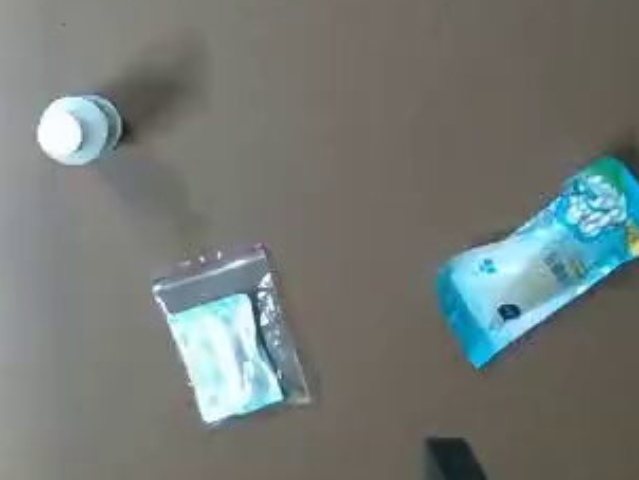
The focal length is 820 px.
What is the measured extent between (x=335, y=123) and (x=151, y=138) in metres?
0.136

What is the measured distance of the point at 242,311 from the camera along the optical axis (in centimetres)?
62.3

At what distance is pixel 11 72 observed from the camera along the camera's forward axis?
1.900 ft

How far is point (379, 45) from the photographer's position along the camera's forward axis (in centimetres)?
59.2

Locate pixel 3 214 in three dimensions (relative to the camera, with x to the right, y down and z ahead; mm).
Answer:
(-239, -19, 599)

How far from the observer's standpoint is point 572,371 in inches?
25.52

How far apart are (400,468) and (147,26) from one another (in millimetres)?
387

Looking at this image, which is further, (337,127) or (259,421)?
(259,421)

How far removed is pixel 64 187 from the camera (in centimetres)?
59.8

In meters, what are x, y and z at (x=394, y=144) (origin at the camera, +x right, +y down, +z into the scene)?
(0.054, -0.071, 0.607)

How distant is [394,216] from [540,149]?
0.384 ft

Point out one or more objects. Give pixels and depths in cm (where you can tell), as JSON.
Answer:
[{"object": "blue pouch", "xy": [553, 256], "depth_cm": 62.3}, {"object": "small white bottle", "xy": [77, 130], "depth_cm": 50.6}, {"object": "clear sachet", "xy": [229, 337]}]

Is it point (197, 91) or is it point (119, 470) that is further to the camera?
point (119, 470)

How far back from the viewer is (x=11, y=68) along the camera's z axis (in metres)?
0.579

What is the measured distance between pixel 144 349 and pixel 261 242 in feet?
0.401

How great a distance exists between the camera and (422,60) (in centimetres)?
59.6

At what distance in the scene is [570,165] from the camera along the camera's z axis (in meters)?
0.618

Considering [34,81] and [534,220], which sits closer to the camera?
[34,81]
